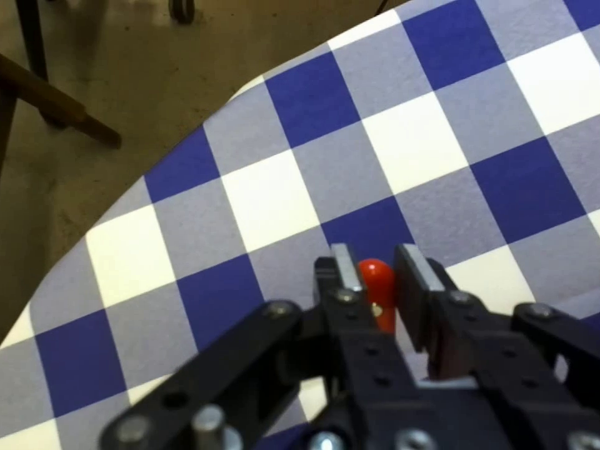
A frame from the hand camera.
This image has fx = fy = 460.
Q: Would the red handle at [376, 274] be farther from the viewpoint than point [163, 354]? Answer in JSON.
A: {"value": false}
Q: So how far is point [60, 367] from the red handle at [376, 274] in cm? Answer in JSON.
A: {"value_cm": 17.9}
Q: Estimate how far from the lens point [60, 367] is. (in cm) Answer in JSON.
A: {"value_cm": 23.7}
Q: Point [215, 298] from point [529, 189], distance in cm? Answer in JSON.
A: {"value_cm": 16.7}
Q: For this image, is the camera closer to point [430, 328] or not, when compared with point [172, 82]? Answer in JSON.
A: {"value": true}
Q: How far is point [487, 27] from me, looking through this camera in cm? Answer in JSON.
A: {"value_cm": 24.6}
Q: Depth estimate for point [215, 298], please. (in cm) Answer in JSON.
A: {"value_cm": 23.5}
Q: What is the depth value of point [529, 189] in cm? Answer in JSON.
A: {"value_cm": 23.0}
